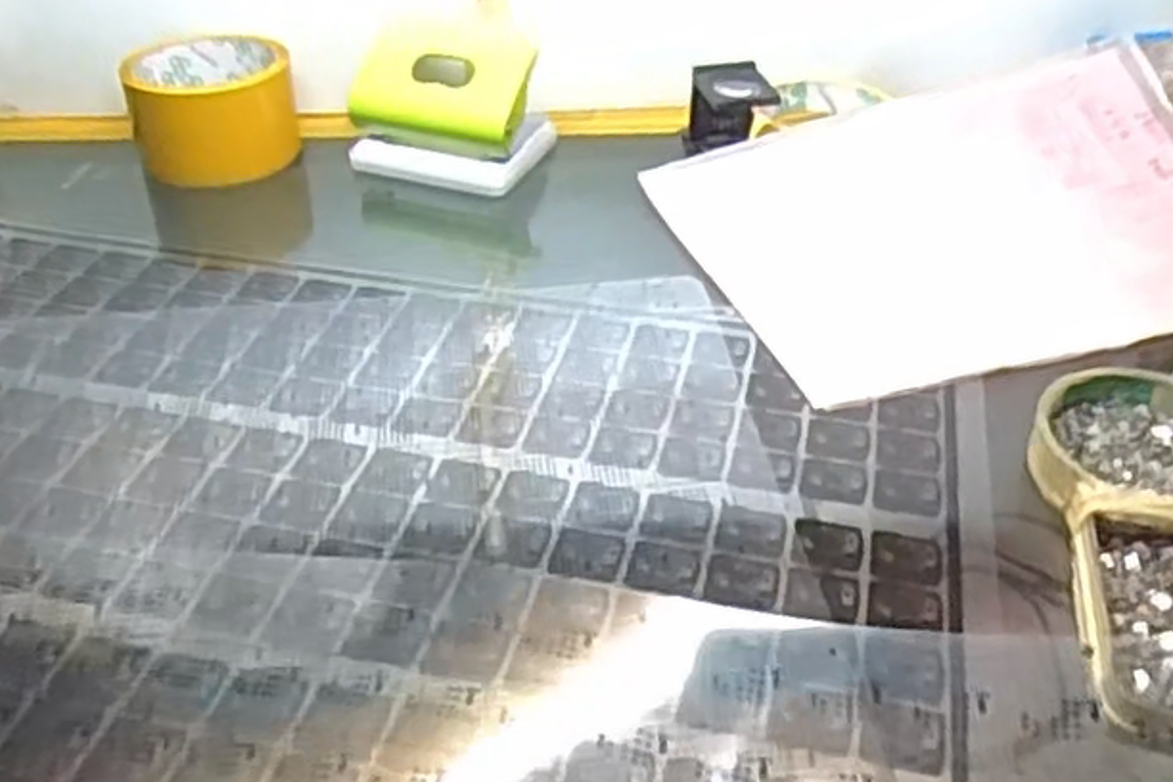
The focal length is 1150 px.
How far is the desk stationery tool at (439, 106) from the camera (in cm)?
64.8
